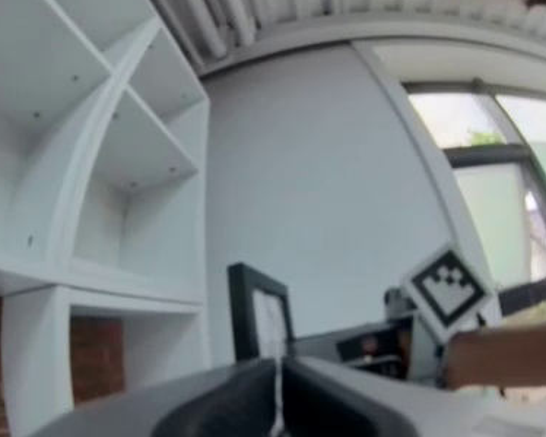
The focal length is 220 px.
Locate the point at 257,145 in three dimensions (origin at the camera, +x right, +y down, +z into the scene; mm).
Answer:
(-71, -343, 1018)

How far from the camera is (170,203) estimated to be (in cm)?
51.5

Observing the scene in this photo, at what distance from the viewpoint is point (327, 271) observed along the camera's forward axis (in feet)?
2.34

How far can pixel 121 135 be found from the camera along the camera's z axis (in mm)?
392

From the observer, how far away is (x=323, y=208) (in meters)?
0.81

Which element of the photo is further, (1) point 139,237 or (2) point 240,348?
(1) point 139,237

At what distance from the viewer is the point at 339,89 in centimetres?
108.4

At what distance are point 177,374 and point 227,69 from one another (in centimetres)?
174.1

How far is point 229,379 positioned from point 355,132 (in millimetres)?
1048

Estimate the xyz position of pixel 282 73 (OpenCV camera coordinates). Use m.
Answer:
(0.055, -0.889, 1.250)

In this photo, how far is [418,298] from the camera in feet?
0.50

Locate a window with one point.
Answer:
[507,196]

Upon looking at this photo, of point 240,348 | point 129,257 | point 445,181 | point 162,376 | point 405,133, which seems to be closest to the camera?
point 240,348

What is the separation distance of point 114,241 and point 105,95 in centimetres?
36.4

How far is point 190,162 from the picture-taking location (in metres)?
0.51

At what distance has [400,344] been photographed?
0.16 meters

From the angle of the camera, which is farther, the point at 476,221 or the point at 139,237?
the point at 476,221

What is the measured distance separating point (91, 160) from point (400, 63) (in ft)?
6.27
